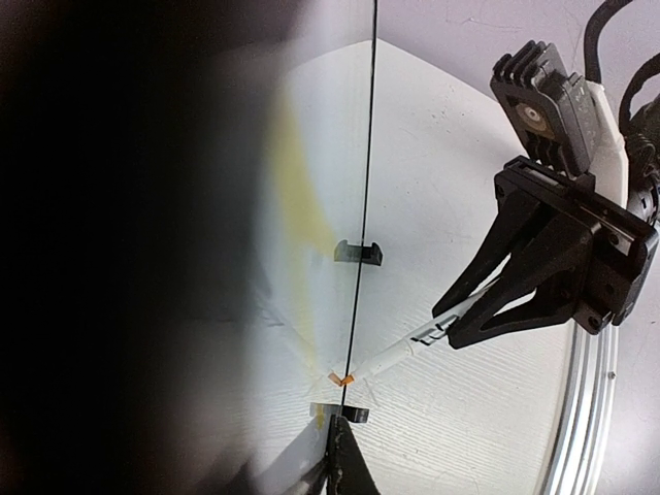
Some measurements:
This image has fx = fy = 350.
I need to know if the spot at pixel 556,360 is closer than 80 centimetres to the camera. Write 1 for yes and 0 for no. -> 1
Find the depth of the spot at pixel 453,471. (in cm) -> I'd say 27.4 centimetres.
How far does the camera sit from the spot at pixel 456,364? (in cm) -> Estimated at 32.3 centimetres.
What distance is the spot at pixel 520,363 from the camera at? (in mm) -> 336 millimetres.
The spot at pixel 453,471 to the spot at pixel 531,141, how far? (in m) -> Estimated: 0.305 metres.
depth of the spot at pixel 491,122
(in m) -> 0.510 metres.
